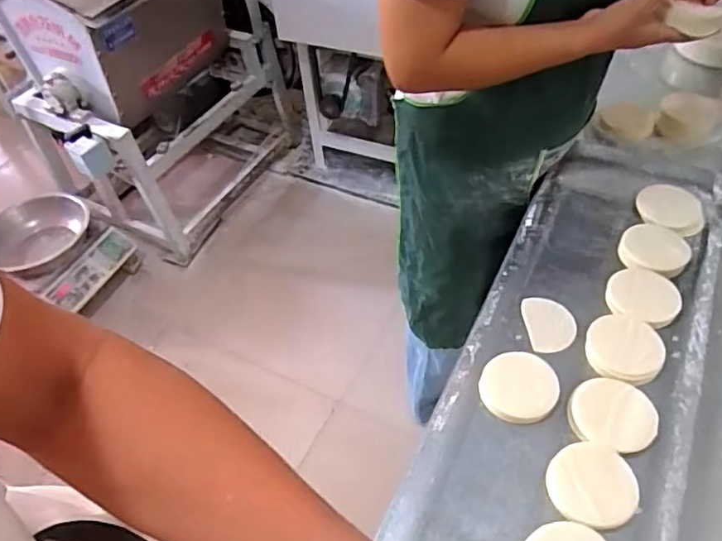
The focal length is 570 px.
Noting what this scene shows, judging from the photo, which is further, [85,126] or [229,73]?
[229,73]

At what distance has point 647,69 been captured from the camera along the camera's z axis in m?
1.235

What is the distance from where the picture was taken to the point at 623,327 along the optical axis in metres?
0.711

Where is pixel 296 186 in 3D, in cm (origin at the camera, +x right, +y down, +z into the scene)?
(-26.3, -34.0, 231.4)

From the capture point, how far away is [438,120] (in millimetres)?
862

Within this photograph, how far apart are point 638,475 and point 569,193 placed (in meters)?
0.460

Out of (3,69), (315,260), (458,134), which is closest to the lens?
(458,134)

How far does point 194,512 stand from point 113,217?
1.884 meters

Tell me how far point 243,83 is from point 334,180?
0.513m

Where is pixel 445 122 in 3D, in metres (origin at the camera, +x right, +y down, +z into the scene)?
(0.126, -0.222, 0.859)

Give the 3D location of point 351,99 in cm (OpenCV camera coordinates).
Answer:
(-3.3, -59.8, 199.9)

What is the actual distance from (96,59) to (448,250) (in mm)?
1092

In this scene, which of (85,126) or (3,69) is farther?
(3,69)

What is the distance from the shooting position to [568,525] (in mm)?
570

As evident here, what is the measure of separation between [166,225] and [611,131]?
132.7 cm

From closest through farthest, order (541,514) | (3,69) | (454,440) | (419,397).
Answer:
(541,514), (454,440), (419,397), (3,69)

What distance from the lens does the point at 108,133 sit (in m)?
1.636

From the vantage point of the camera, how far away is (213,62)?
6.742 ft

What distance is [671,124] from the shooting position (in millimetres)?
1030

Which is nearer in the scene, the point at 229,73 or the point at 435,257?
the point at 435,257

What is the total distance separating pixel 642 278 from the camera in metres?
0.778

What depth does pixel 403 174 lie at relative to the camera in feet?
3.292

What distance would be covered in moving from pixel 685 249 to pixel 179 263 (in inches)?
65.30
